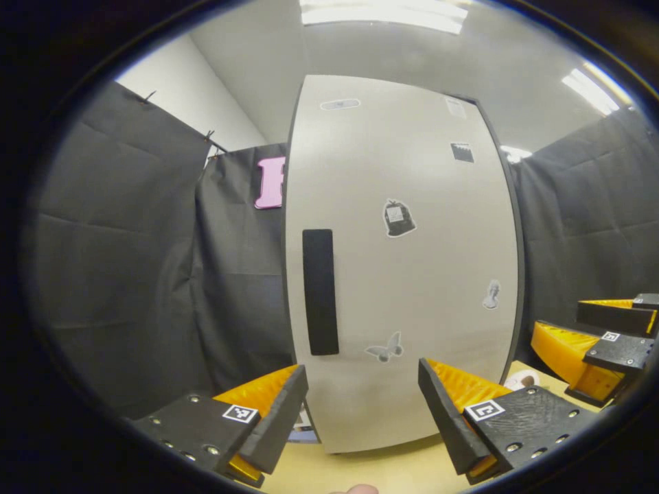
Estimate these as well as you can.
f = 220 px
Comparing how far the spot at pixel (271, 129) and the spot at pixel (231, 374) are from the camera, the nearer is the spot at pixel (231, 374).
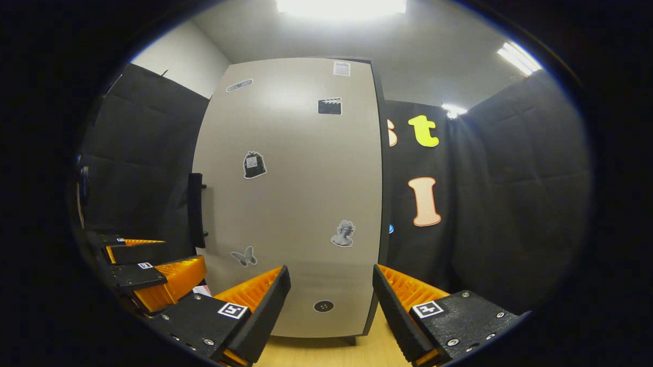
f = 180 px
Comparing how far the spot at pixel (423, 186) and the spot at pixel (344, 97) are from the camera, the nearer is the spot at pixel (344, 97).
